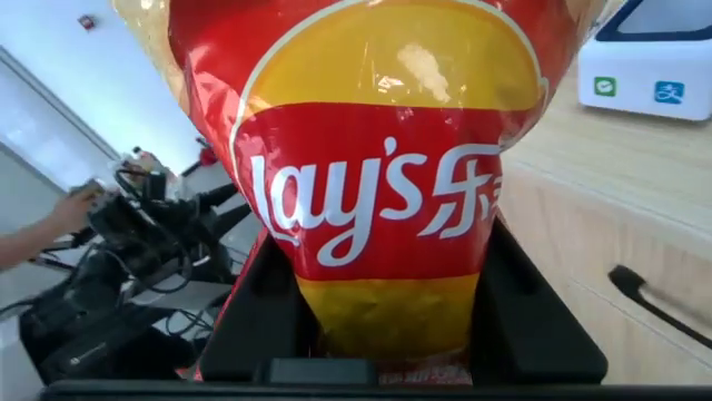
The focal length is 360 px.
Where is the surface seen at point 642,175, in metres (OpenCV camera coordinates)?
(0.199, -0.019, 0.249)

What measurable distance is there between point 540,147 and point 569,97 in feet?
0.213

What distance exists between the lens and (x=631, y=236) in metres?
0.253

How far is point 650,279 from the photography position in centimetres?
26.5

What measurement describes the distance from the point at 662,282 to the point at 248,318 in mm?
299

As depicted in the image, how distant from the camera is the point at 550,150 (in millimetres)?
308

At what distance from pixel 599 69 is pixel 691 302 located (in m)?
0.183

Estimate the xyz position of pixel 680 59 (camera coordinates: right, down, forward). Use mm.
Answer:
(218, -96, 242)

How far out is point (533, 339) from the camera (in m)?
0.072

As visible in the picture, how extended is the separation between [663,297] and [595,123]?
0.142 meters

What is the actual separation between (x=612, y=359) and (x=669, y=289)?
9.39 inches

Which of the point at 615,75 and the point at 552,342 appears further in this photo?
the point at 615,75

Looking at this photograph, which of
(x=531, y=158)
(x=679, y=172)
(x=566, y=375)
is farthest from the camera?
(x=531, y=158)

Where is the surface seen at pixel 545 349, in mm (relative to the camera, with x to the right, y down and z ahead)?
(37, 28, 70)

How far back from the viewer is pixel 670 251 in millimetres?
231

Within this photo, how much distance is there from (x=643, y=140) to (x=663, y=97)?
3.3cm

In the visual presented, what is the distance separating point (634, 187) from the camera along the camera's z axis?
0.247m

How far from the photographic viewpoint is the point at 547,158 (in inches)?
11.97

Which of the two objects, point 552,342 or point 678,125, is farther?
point 678,125

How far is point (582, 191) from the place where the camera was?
0.880ft

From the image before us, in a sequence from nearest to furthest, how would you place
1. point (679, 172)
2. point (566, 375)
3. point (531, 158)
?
point (566, 375)
point (679, 172)
point (531, 158)

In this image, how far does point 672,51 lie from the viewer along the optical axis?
0.801 ft

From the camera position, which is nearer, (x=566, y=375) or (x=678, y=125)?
(x=566, y=375)
